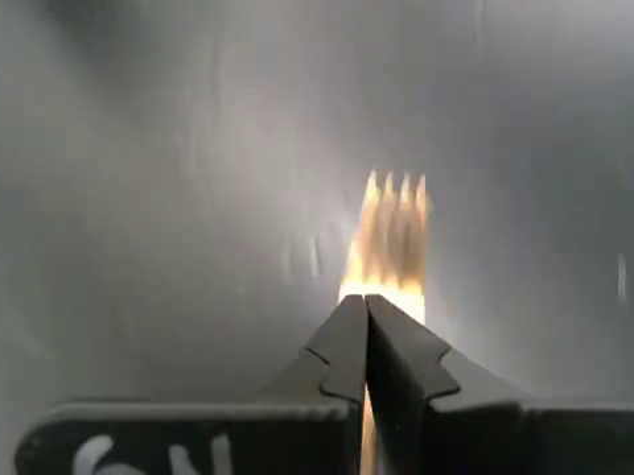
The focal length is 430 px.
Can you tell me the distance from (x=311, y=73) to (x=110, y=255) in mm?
99

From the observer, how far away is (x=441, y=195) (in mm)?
145

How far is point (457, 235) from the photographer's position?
0.139 m

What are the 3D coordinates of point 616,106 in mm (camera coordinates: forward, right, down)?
(153, 110, -48)

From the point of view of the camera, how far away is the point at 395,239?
0.141 meters

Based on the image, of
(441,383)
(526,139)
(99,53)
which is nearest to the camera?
(441,383)

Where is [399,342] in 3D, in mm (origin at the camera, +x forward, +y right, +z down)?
(77, 15, 19)

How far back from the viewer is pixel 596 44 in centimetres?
16.2

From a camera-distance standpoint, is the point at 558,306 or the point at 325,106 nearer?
the point at 558,306

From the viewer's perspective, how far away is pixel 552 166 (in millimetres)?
147

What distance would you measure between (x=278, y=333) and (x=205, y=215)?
0.048m

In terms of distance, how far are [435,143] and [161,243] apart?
0.102 meters

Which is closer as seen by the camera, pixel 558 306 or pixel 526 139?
pixel 558 306

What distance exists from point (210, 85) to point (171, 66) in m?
0.020

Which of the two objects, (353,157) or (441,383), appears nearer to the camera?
(441,383)

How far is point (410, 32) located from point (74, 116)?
5.34 inches

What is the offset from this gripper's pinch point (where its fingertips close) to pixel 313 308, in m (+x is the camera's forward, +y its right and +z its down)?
(0.027, -0.014, 0.003)

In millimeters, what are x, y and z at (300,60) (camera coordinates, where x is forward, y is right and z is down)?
(168, -6, -70)

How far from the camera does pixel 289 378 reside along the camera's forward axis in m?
0.064

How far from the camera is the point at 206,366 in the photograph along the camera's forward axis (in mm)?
131

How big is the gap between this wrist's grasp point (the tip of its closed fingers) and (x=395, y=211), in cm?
4.7

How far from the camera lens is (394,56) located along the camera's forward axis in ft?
0.546

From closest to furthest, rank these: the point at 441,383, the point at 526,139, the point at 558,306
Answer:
the point at 441,383 < the point at 558,306 < the point at 526,139

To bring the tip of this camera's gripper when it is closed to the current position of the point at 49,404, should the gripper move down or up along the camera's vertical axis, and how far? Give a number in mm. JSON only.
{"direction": "down", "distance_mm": 32}

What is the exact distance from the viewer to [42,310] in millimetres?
139

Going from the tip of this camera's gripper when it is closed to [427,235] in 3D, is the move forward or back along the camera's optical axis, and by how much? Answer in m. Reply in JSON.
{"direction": "forward", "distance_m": 0.031}
